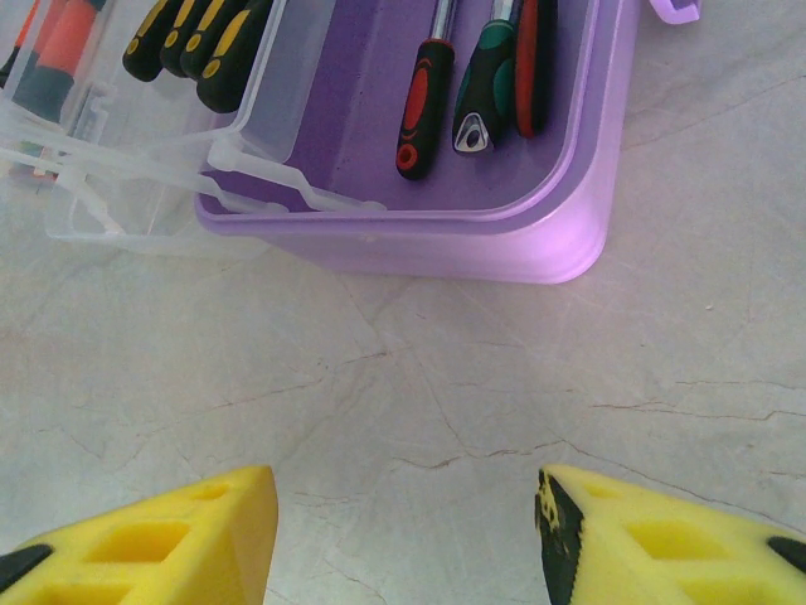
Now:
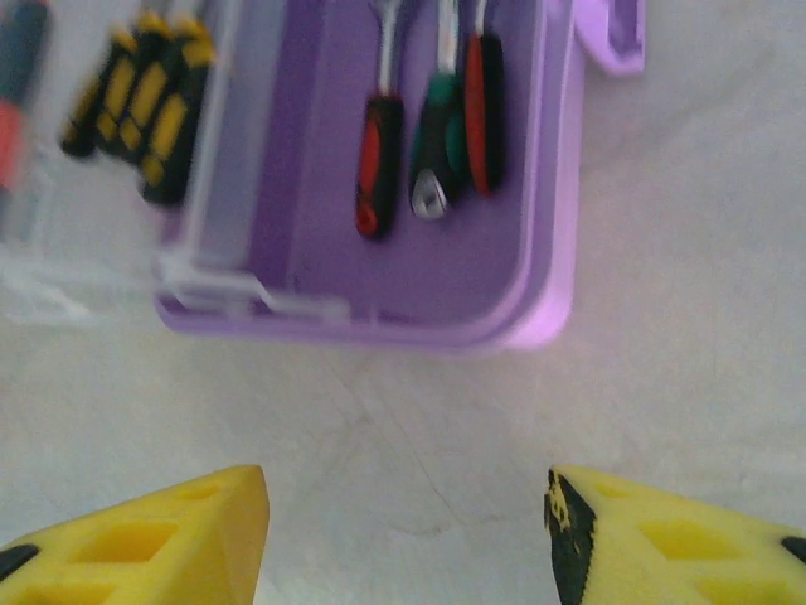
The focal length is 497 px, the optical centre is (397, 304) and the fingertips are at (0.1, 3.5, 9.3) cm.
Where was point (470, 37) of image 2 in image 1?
out of view
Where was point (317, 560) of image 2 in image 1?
[319, 490]
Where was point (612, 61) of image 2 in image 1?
[667, 7]
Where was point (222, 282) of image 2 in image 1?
[266, 167]
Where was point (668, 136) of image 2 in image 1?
[718, 87]
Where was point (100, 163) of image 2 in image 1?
[162, 87]
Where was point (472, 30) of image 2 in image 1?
out of view
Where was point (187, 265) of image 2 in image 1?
[234, 147]
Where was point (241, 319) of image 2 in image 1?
[277, 216]
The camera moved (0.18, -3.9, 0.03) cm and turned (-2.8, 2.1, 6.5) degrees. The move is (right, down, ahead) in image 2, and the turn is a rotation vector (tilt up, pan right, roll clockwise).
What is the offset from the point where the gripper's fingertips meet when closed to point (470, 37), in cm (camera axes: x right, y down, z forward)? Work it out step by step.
Same point in image 1: out of view, so can't triangulate
Depth by eye ≈ 19.9 cm
Right of the camera = (x - centre x) · depth / focal length = (470 - 397) · 19.9 / 497 = 2.9 cm
Down from the camera = (y - centre y) · depth / focal length = (37 - 304) · 19.9 / 497 = -10.7 cm
Offset = (right, down, depth) - fingertips = (2.9, -10.7, 19.9) - (0.1, 3.5, 9.3) = (2.8, -14.2, 10.6) cm
Would the fingertips close on that exact spot? no
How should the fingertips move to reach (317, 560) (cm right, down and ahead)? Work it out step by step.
Same point in image 1: (319, 490)
Lens distortion: small
Without the rotation = (319, 490) rotated by (2.8, -2.1, -6.5) degrees = (322, 472)
Shift in y = 472 - 560 = -88 px
Pixels from centre = 472 - 304 = 168 px
Depth = (focal length · move down - pixels from centre · move ahead) / shift = (497 · (-3.9) - 168 · 0.03) / (-88) = (-1938.3 - 5.04) / (-88) = -1943.34 / (-88) = 22.1 cm
Right of the camera ≈ -3.6 cm
Down from the camera ≈ 11.5 cm
Offset = (right, down, depth) - fingertips = (-3.6, 11.5, 22.1) - (0.1, 3.5, 9.3) = (-3.7, 8.0, 12.8) cm
Would the fingertips close on that exact spot? no
